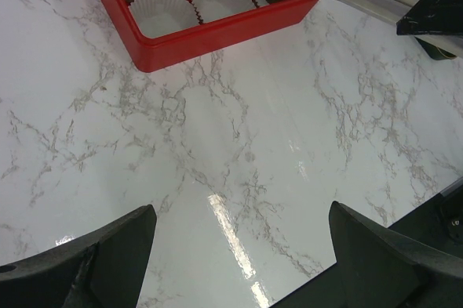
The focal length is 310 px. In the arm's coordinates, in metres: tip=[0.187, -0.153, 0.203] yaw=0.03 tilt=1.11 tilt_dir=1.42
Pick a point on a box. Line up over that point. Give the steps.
Box: at (217, 35)
Spot straight below the gripper: (180, 224)
Error right in the image: about 0.027 m
Error up in the image: about 0.204 m
Image right, in the arm's axes = (cos(yaw), sin(yaw)) = (cos(0.03), sin(0.03)) = (1.000, 0.030)
Image up, in the arm's axes = (-sin(yaw), cos(yaw)) = (-0.030, 1.000)
Move = error right * image right + error up * image up = 0.027 * (1.000, 0.030) + 0.204 * (-0.030, 1.000) = (0.021, 0.205) m
Goal = tip + move = (0.187, -0.153) + (0.021, 0.205) = (0.208, 0.052) m
Length of the move = sqrt(0.021^2 + 0.205^2) = 0.206 m
Already lined up (within 0.02 m)? 0.206 >= 0.02, so no
